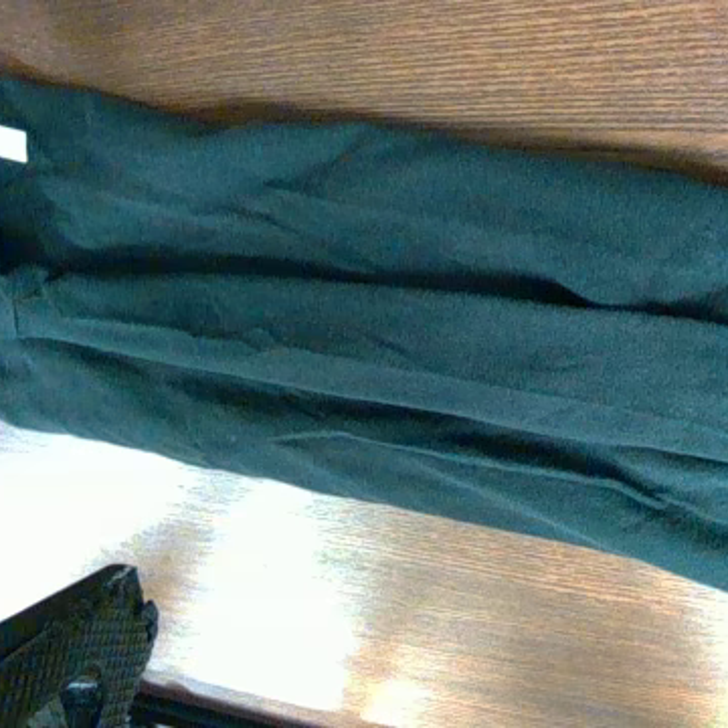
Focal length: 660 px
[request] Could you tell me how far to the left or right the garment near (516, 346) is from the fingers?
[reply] right: 25 mm
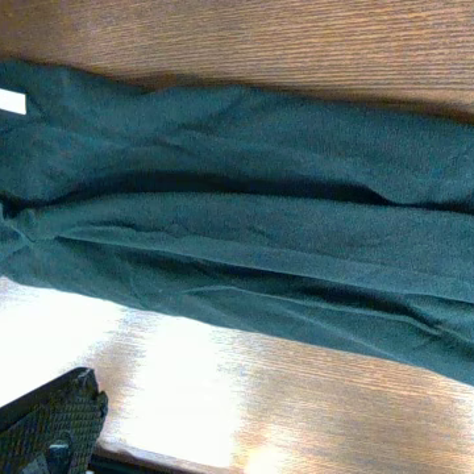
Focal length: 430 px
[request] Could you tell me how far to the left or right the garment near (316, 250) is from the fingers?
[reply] right: 10 mm
